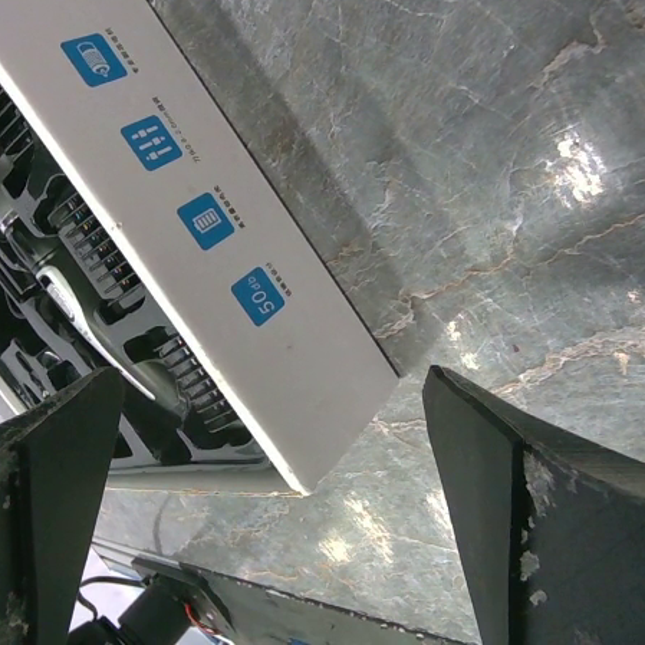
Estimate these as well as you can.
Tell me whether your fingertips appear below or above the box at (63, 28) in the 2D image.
below

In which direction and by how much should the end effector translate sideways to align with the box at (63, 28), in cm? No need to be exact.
6 to the left

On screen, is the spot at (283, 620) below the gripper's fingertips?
yes

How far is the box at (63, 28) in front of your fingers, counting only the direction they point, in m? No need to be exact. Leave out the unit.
0.09

